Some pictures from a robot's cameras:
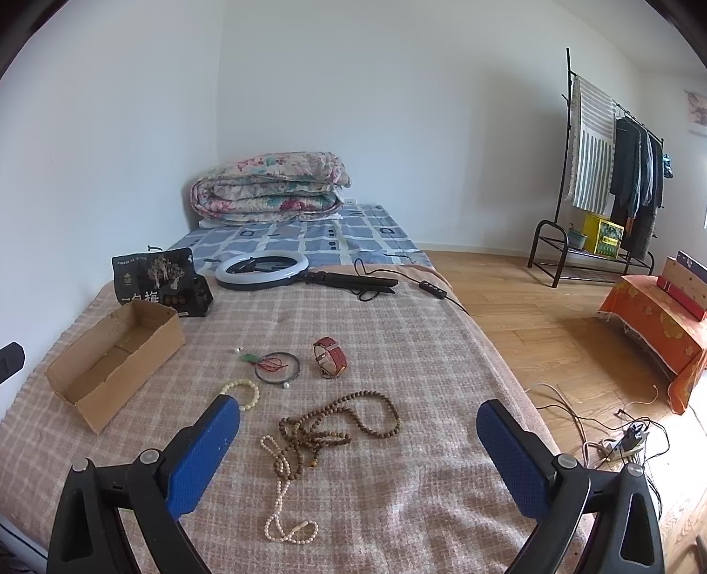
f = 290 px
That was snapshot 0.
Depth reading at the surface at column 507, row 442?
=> 7.3 cm.
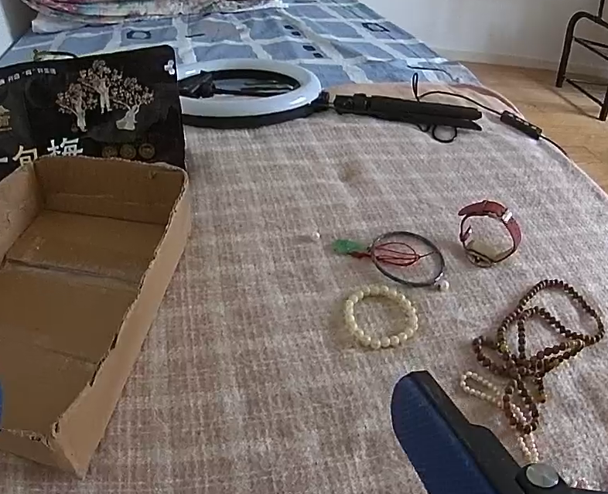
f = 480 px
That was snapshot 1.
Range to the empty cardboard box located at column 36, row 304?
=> 33.3 cm.
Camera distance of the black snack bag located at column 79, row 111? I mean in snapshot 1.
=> 42.4 cm.
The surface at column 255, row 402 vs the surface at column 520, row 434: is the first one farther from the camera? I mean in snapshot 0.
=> Yes.
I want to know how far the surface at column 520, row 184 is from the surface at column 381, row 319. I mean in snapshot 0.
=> 186.0 cm.
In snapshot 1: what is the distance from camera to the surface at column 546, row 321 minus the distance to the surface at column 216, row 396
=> 7.7 cm.
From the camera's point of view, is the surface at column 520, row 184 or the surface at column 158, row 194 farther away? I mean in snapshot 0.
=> The surface at column 520, row 184.
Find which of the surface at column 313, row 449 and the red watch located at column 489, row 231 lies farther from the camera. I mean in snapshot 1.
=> The red watch located at column 489, row 231.
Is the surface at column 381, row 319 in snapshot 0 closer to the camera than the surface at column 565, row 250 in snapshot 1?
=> No.
